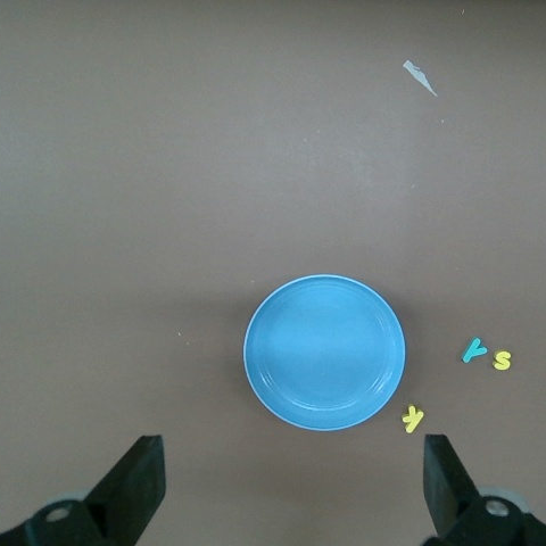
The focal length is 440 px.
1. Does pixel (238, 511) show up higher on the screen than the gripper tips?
No.
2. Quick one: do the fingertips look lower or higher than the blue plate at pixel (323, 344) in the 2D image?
Lower.
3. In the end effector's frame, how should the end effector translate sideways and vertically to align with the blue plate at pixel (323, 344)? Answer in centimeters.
Right by 1 cm / down by 6 cm.
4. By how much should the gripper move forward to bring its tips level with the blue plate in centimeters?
39 cm.
